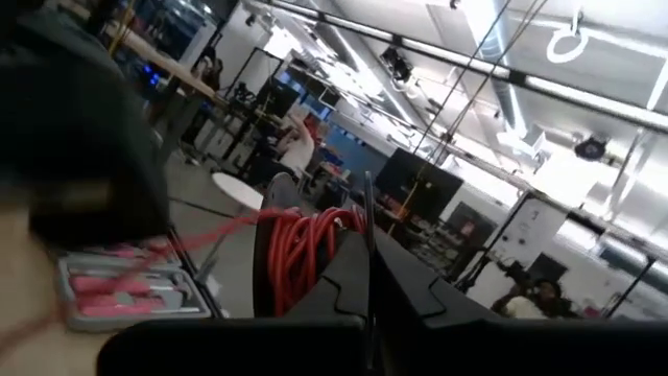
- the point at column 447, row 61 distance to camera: 295cm
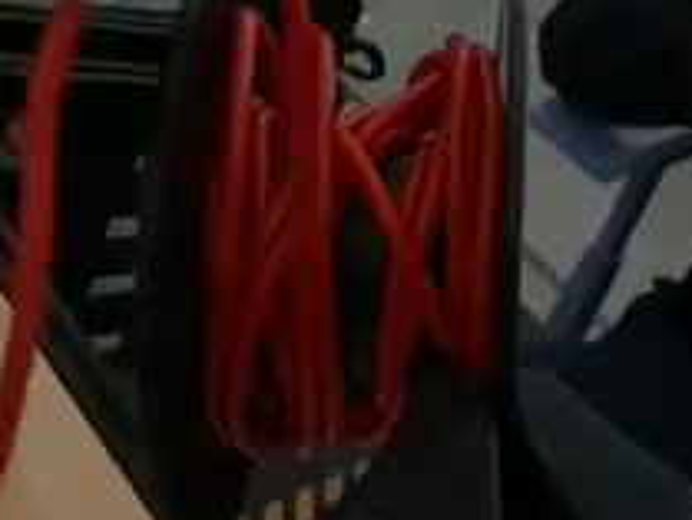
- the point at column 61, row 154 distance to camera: 55cm
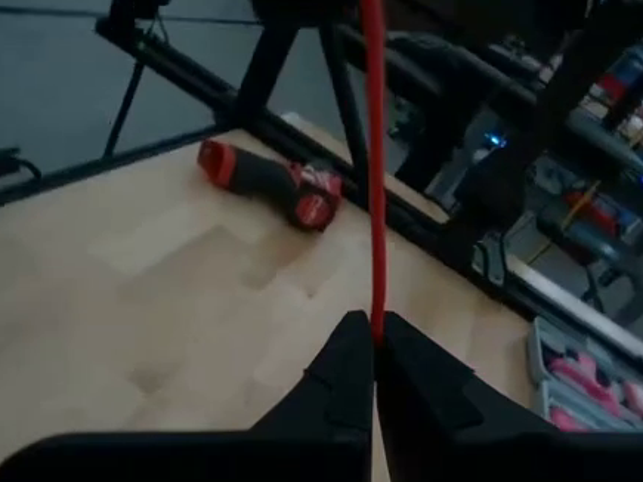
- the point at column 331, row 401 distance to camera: 6cm
